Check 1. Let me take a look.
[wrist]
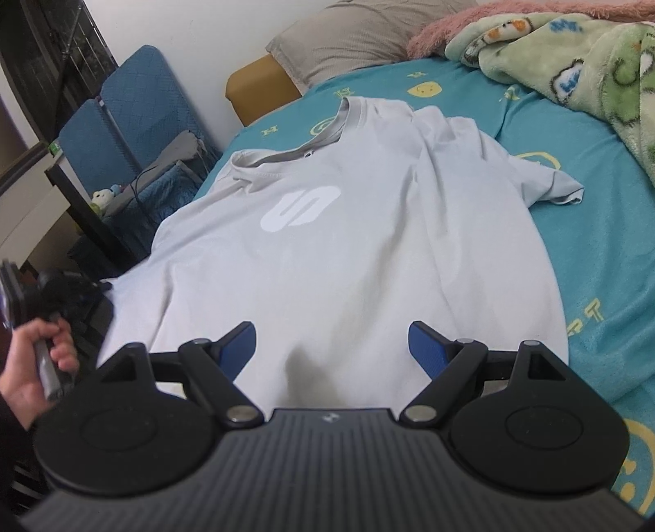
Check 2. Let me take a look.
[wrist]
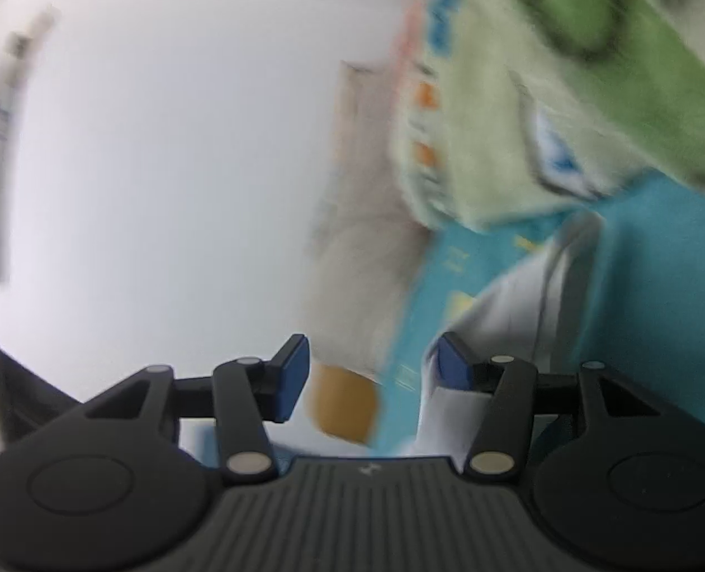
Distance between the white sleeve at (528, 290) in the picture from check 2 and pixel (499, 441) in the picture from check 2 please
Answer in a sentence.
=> The distance of the white sleeve at (528, 290) in the picture from check 2 from pixel (499, 441) in the picture from check 2 is about 8.4 centimeters.
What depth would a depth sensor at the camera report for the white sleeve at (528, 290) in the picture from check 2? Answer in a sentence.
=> The depth of the white sleeve at (528, 290) in the picture from check 2 is 13.6 centimeters.
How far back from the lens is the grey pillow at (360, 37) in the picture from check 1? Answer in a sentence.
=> The grey pillow at (360, 37) in the picture from check 1 has a depth from the camera of 70.5 centimeters.
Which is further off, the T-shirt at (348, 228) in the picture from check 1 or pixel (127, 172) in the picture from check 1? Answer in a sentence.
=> Of the two, the T-shirt at (348, 228) in the picture from check 1 and pixel (127, 172) in the picture from check 1, the farther is pixel (127, 172) in the picture from check 1.
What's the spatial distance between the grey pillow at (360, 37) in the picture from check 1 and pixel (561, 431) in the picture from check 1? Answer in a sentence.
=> Pixel (561, 431) in the picture from check 1 lies at a distance from the grey pillow at (360, 37) in the picture from check 1 of about 92.6 centimeters.
